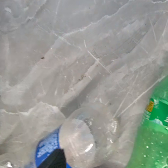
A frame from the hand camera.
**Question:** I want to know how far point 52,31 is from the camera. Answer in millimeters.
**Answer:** 321 mm

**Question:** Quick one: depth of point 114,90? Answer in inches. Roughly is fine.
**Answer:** 9 in

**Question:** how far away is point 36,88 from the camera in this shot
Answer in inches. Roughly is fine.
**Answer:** 13 in

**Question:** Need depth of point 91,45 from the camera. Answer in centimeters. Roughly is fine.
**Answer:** 27 cm

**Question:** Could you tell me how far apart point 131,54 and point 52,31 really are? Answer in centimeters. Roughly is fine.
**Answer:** 15 cm

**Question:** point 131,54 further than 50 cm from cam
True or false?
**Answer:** false

